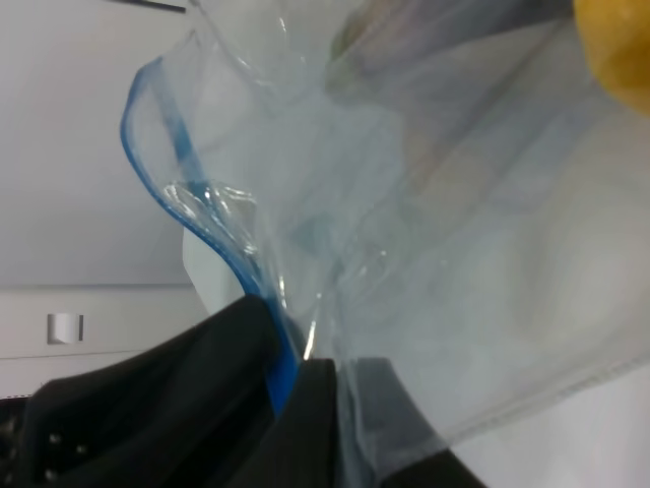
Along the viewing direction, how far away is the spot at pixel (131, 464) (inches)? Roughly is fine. 4 in
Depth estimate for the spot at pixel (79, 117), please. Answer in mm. 730 mm
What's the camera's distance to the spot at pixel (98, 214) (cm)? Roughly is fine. 85 cm
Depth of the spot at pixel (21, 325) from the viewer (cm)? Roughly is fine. 127 cm
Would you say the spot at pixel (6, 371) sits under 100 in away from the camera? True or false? true
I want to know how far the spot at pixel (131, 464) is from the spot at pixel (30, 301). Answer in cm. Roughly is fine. 128 cm
